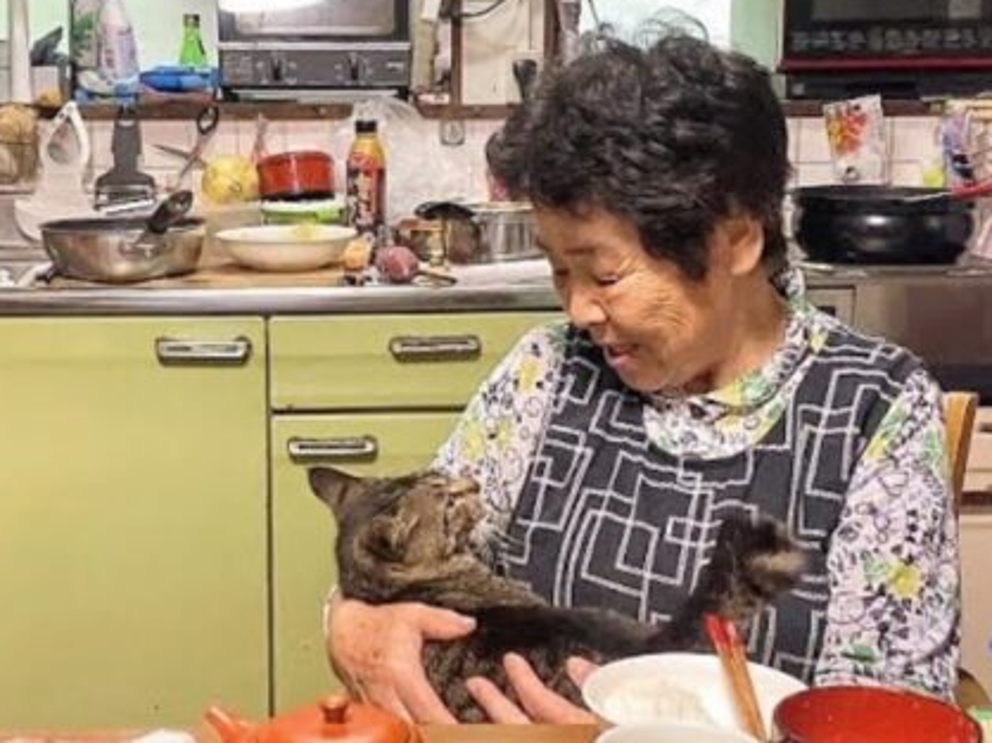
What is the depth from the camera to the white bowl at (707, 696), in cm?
112.1
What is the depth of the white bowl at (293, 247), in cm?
276.8
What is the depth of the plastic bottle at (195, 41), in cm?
323.6
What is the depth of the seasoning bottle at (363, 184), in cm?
302.0
